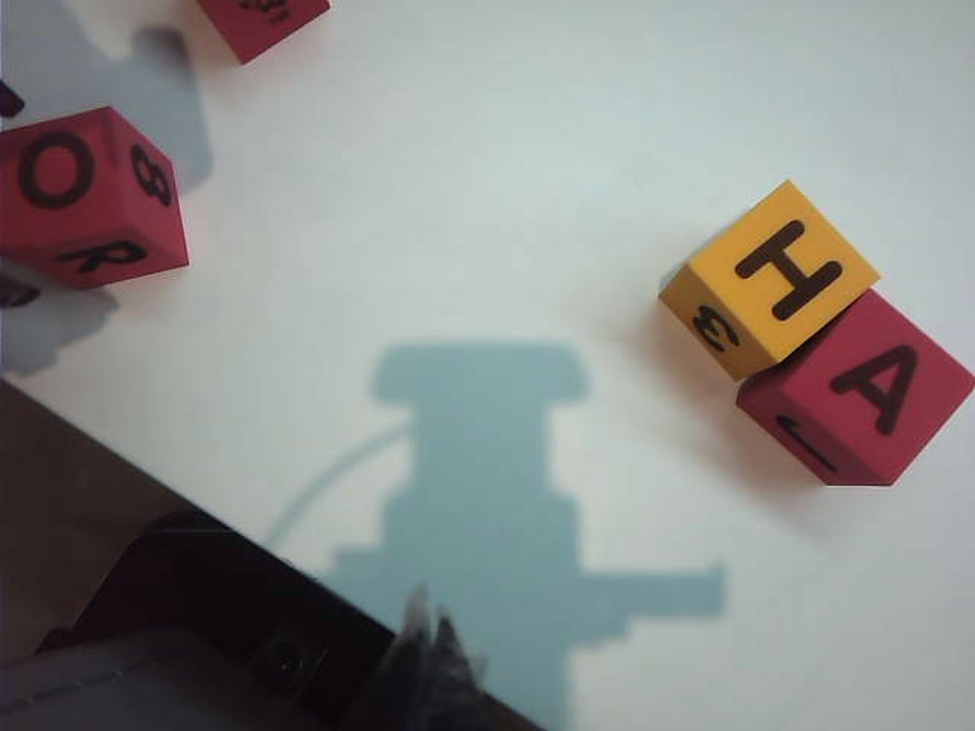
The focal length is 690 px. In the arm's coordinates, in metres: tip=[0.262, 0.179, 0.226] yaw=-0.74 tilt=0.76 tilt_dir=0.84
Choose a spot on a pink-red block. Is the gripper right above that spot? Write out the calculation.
Pink-red block: pixel (89, 204)
Going straight down, the gripper lands at: (484, 553)
Gap right in the picture ~ -0.149 m
Gap up in the picture ~ 0.128 m
Picture right, in the arm's axes = (cos(yaw), sin(yaw)) = (cos(-0.74), sin(-0.74)) = (0.738, -0.674)
Picture up, in the arm's axes = (-sin(yaw), cos(yaw)) = (0.674, 0.738)
Move = gap right * picture right + gap up * picture up = -0.149 * (0.738, -0.674) + 0.128 * (0.674, 0.738) = (-0.024, 0.195) m
Goal = tip + move = (0.262, 0.179) + (-0.024, 0.195) = (0.238, 0.374) m
Distance to move = sqrt((-0.024)**2 + 0.195**2) = 0.196 m
Lined up (within 0.02 m)? 0.196 >= 0.02, so no
